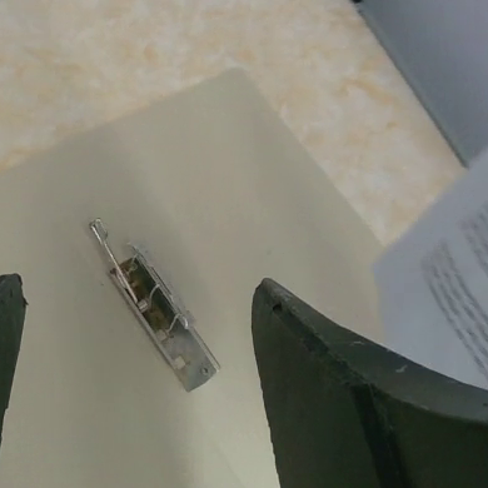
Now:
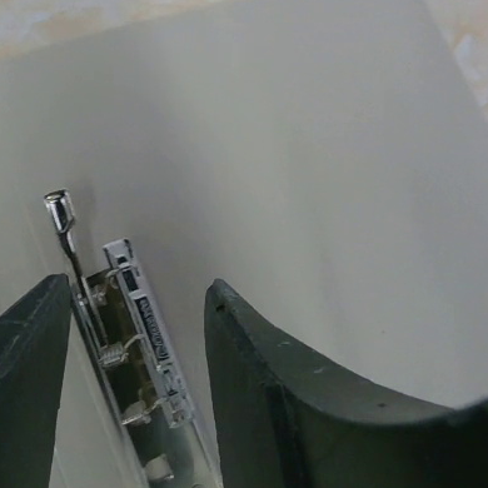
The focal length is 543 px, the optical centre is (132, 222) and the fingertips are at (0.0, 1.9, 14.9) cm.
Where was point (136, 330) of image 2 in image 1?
[155, 283]
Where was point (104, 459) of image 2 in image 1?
[150, 361]
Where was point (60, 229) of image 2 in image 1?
[100, 239]
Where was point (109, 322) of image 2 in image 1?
[136, 287]
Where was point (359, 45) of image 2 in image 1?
[229, 118]
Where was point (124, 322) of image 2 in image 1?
[144, 284]
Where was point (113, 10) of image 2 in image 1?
[90, 119]
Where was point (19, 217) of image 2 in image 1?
[71, 238]
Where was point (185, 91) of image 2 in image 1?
[142, 157]
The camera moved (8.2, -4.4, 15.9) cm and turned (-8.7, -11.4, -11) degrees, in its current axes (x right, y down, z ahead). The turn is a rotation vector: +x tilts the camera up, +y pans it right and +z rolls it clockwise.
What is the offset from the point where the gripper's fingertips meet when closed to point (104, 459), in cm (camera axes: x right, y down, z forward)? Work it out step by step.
In image 1: (150, 361)
Lens distortion: small
Corrected for the turn = (150, 361) rotated by (8.7, 11.4, 11) degrees = (239, 289)
Parallax in y = 289 - 459 = -170 px
Pixels from centre = 289 - 222 = 67 px
Depth = (focal length · move down - pixels from centre · move ahead) / parallax = (543 · (-4.4) - 67 · 15.9) / (-170) = (-2389.2 - 1065.3) / (-170) = -3454.5 / (-170) = 20.3 cm
Right of the camera = (x - centre x) · depth / focal length = (104 - 132) · 20.3 / 543 = -1.0 cm
Down from the camera = (y - centre y) · depth / focal length = (459 - 222) · 20.3 / 543 = 8.9 cm
Offset = (right, down, depth) - fingertips = (-1.0, 8.9, 20.3) - (0.0, 1.9, 14.9) = (-1.0, 7.0, 5.4) cm
Would the fingertips close on that exact spot? no
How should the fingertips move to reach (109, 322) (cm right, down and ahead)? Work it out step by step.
In image 1: (136, 287)
Lens distortion: small
Corrected for the turn = (136, 287) rotated by (8.7, 11.4, 11) degrees = (240, 215)
Parallax in x = 240 - 109 = 131 px
Pixels from centre = 240 - 132 = 108 px
Depth = (focal length · move right - pixels from centre · move ahead) / parallax = (543 · 8.2 - 108 · 15.9) / 131 = (4452.6 - 1717.2) / 131 = 2735.4 / 131 = 20.9 cm
Right of the camera = (x - centre x) · depth / focal length = (109 - 132) · 20.9 / 543 = -0.9 cm
Down from the camera = (y - centre y) · depth / focal length = (322 - 222) · 20.9 / 543 = 3.8 cm
Offset = (right, down, depth) - fingertips = (-0.9, 3.8, 20.9) - (0.0, 1.9, 14.9) = (-0.9, 1.9, 6.0) cm
Would the fingertips close on that exact spot? no
